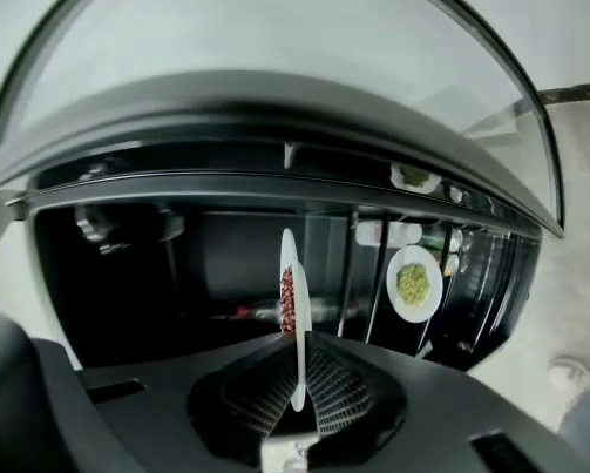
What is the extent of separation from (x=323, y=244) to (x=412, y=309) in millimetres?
246

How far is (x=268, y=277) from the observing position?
1.416 feet

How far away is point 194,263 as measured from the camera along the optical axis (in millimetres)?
402

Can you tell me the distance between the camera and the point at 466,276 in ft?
1.233

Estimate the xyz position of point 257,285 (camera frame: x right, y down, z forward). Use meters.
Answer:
(-0.095, 0.123, 0.431)

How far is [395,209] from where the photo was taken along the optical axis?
0.131m

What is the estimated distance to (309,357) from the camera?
95 mm

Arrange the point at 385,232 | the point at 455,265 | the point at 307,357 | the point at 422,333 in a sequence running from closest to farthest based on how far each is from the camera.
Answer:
the point at 307,357 < the point at 385,232 < the point at 422,333 < the point at 455,265

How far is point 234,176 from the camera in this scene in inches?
4.20

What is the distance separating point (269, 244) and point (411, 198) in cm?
33.6

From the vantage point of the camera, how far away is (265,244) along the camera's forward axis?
1.378ft

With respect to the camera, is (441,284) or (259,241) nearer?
(441,284)

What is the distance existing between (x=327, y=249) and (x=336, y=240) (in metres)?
0.031

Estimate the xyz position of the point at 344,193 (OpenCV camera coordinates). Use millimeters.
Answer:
(34, -30, 119)

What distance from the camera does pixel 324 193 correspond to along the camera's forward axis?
0.385 ft

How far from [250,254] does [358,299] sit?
0.313 metres

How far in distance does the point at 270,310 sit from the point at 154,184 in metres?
0.376

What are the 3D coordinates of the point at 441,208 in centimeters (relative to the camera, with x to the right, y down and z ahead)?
(13.4, -2.7, 13.4)

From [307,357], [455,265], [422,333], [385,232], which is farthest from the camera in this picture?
[455,265]

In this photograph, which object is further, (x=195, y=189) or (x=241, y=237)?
(x=241, y=237)

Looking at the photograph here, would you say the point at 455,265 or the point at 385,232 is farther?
the point at 455,265

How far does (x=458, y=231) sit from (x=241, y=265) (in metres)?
0.540

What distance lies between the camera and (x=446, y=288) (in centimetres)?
37.8
